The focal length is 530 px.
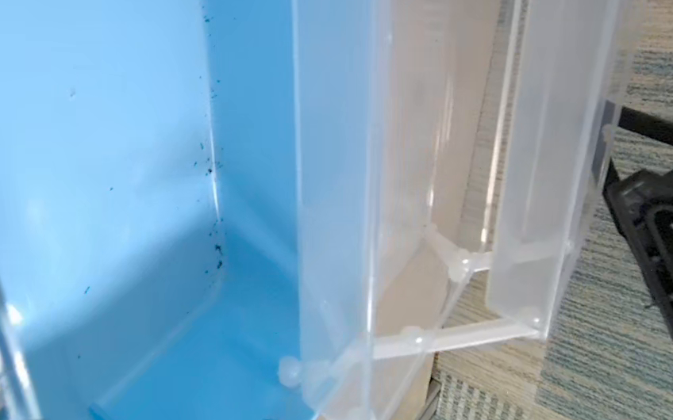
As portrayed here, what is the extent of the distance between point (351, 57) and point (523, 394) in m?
0.743

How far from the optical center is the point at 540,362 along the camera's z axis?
78.9cm

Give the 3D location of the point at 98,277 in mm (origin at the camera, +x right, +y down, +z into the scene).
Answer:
(-90, 26, 193)

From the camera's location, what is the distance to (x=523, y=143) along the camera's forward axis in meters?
0.226

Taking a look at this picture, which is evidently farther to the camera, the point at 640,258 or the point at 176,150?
the point at 640,258

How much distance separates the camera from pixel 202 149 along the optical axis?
23.1 centimetres

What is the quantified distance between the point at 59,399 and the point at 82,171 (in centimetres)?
8.6

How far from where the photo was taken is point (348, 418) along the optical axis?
0.202 m

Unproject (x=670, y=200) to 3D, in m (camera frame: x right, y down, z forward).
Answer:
(0.125, -0.006, 0.274)

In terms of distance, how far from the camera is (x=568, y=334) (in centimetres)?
76.6

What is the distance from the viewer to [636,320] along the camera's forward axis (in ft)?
2.401

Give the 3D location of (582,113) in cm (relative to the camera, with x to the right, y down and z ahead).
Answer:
(7.7, -3.2, 21.7)

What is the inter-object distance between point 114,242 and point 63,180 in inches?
1.53

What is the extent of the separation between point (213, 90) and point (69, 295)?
0.100m

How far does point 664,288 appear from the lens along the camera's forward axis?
0.288 meters

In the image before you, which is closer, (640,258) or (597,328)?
(640,258)

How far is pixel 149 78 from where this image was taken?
0.189 m

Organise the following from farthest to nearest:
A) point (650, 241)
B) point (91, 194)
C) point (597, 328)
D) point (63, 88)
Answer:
point (597, 328)
point (650, 241)
point (91, 194)
point (63, 88)

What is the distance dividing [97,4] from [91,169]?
5.4cm

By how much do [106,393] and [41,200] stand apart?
0.094m

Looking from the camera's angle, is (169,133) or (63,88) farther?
(169,133)

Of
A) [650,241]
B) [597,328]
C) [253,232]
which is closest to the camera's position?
[253,232]

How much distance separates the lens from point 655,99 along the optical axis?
26.43 inches
